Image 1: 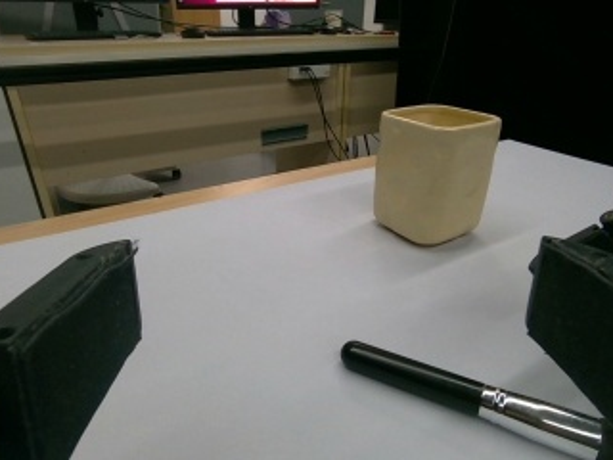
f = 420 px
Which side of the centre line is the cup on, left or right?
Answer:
right
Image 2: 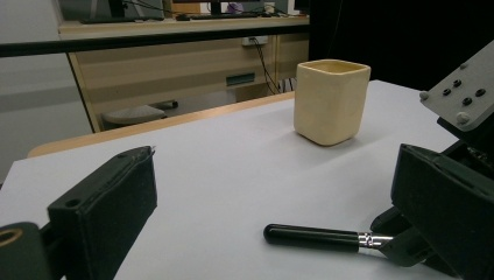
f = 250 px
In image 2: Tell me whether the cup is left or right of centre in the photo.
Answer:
right
